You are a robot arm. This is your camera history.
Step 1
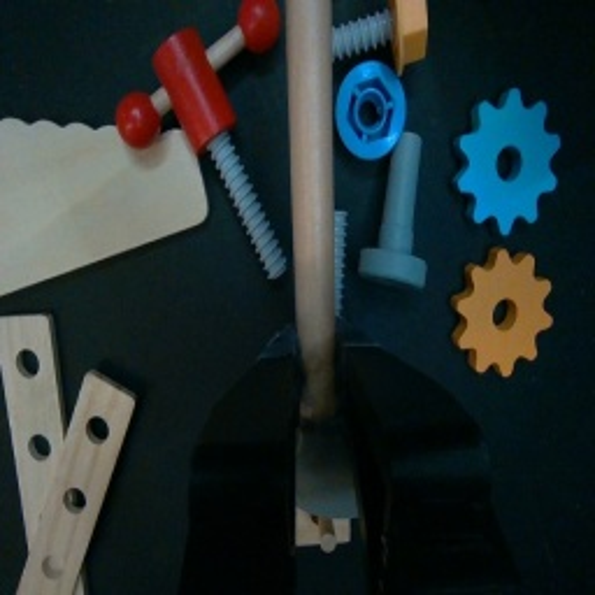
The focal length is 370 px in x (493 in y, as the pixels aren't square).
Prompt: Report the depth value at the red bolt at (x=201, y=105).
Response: 17.0 cm

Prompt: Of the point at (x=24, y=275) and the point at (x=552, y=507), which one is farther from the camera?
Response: the point at (x=552, y=507)

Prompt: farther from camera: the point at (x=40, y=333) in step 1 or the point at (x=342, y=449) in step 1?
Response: the point at (x=40, y=333) in step 1

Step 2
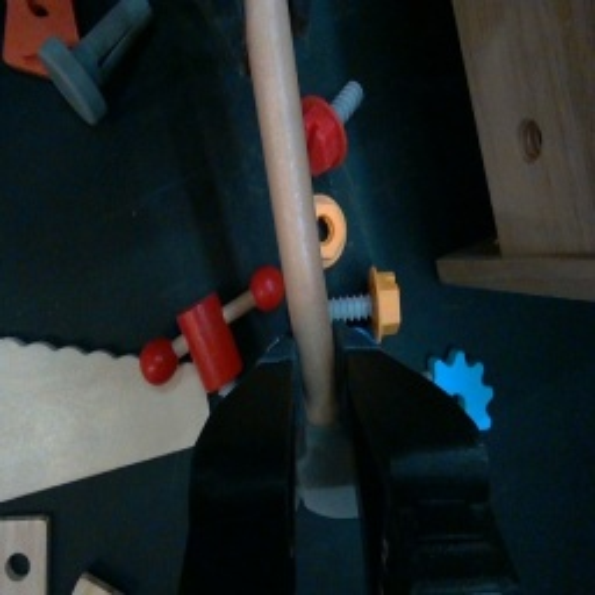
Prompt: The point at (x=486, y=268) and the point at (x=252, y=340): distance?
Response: 13.8 cm

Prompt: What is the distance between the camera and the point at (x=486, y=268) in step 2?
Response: 18.8 cm

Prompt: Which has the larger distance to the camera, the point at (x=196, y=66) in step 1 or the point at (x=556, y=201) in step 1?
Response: the point at (x=556, y=201) in step 1

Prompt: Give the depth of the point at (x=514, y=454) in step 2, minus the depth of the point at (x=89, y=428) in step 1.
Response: 4.9 cm

